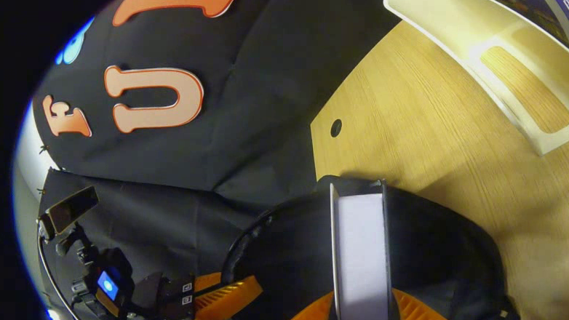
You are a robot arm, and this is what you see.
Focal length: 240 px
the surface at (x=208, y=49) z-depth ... 18.1 inches
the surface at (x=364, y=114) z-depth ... 20.4 inches
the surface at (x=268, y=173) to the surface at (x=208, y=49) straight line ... 24.6 inches
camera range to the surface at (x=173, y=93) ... 21.8 inches
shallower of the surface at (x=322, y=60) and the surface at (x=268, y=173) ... the surface at (x=322, y=60)
